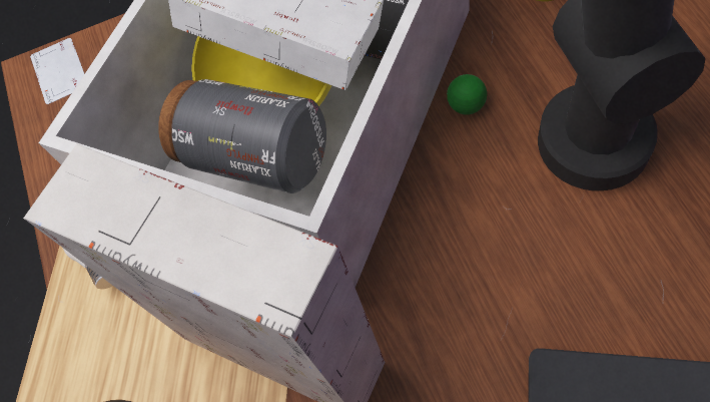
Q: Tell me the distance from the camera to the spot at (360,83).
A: 779 mm.
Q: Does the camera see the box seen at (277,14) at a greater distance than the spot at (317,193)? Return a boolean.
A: False
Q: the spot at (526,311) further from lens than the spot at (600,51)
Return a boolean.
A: True
